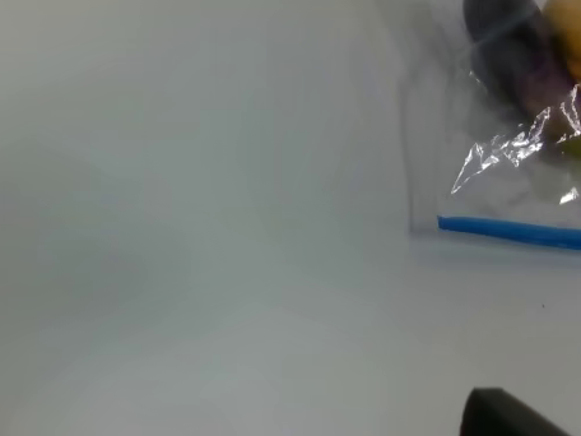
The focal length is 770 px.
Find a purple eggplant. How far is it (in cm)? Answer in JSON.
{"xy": [519, 60], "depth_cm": 52.4}
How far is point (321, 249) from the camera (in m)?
0.429
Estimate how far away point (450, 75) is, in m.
0.525
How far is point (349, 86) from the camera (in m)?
0.514
